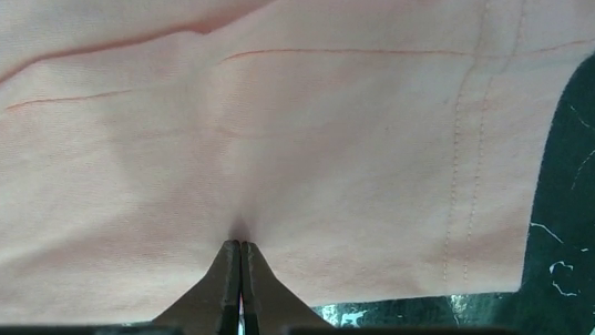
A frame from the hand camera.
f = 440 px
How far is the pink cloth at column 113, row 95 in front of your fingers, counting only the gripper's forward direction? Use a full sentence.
Along the tool axis, the pink cloth at column 113, row 95 sits beyond the tool tip by 27 millimetres.
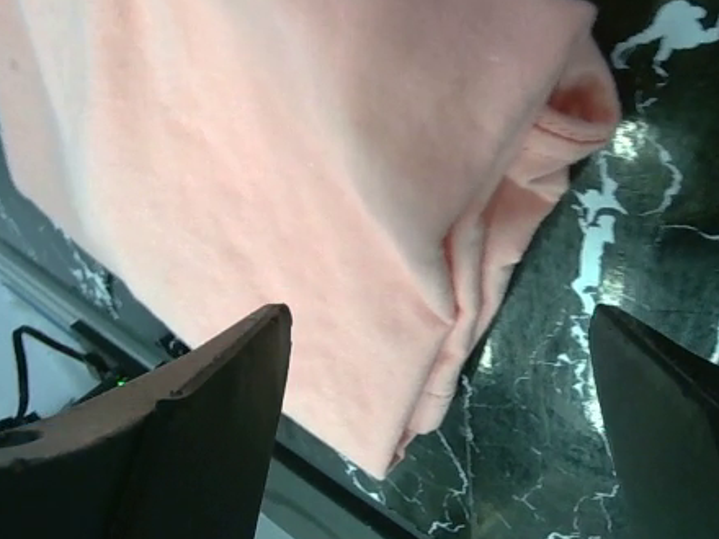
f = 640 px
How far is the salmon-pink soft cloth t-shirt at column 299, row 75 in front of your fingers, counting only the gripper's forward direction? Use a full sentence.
Along the tool axis, the salmon-pink soft cloth t-shirt at column 299, row 75 sits beyond the tool tip by 37 millimetres.
